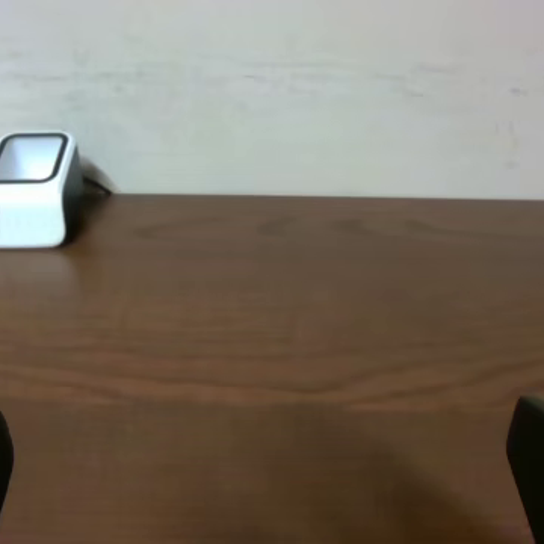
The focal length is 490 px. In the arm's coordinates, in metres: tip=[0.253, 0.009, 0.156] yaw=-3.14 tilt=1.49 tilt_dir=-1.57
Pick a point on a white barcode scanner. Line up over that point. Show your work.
White barcode scanner: pixel (29, 191)
Going straight down, the gripper lands: below the image
Offset right in the image: about -0.215 m
Offset up in the image: about 0.377 m
Image right, in the arm's axes = (cos(yaw), sin(yaw)) = (cos(-3.14), sin(-3.14)) = (-1.000, -0.002)
Image up, in the arm's axes = (-sin(yaw), cos(yaw)) = (0.002, -1.000)
Move = offset right * image right + offset up * image up = -0.215 * (-1.000, -0.002) + 0.377 * (0.002, -1.000) = (0.216, -0.377) m
Target = tip + move = (0.253, 0.009) + (0.216, -0.377) = (0.469, -0.368) m
Distance to move = sqrt(0.216^2 + (-0.377)^2) = 0.434 m
Lined up to begin with (within 0.02 m)? 0.434 >= 0.02, so no
